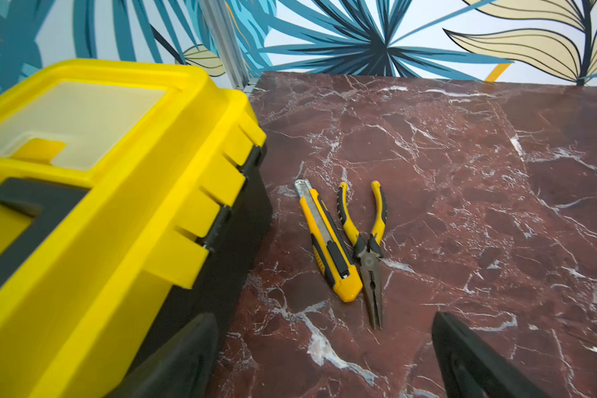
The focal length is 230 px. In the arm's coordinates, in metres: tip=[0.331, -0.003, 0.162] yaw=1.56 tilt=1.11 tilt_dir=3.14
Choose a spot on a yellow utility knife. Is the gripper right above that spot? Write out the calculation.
Yellow utility knife: at (332, 255)
Spot straight below the gripper: (326, 353)
Offset right in the image ≈ 0.007 m
Offset up in the image ≈ 0.081 m
Image right, in the arm's axes = (cos(yaw), sin(yaw)) = (cos(1.56), sin(1.56)) = (0.011, 1.000)
Image up, in the arm's axes = (-sin(yaw), cos(yaw)) = (-1.000, 0.011)
Move = offset right × image right + offset up × image up = 0.007 × (0.011, 1.000) + 0.081 × (-1.000, 0.011) = (-0.081, 0.008) m
New position = tip + move = (0.331, -0.003) + (-0.081, 0.008) = (0.250, 0.005) m
Distance to move = √((-0.081)² + 0.008²) = 0.081 m
Lined up (within 0.02 m)? 0.081 ≥ 0.02, so no
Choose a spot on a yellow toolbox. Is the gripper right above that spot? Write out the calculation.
Yellow toolbox: at (132, 149)
Spot straight below the gripper: (326, 353)
Offset right in the image ≈ -0.102 m
Offset up in the image ≈ 0.074 m
Image right, in the arm's axes = (cos(yaw), sin(yaw)) = (cos(1.56), sin(1.56)) = (0.011, 1.000)
Image up, in the arm's axes = (-sin(yaw), cos(yaw)) = (-1.000, 0.011)
Move = offset right × image right + offset up × image up = -0.102 × (0.011, 1.000) + 0.074 × (-1.000, 0.011) = (-0.075, -0.101) m
New position = tip + move = (0.331, -0.003) + (-0.075, -0.101) = (0.256, -0.104) m
Distance to move = √((-0.075)² + (-0.101)²) = 0.126 m
Lined up (within 0.02 m)? 0.126 ≥ 0.02, so no
